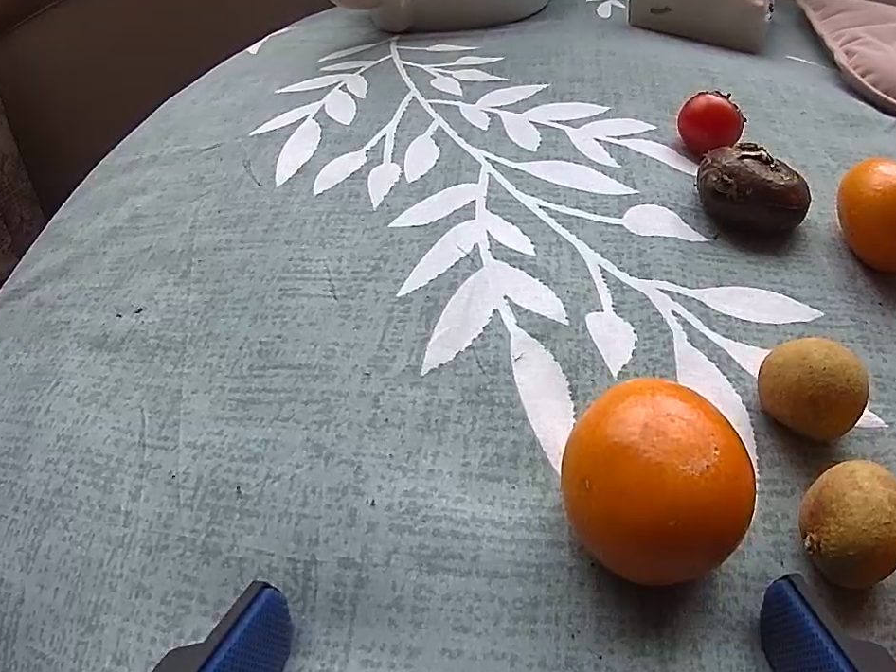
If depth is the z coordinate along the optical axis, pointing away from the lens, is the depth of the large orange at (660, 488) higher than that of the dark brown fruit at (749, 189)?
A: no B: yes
A: no

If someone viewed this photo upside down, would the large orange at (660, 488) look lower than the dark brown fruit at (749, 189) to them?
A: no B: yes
A: no

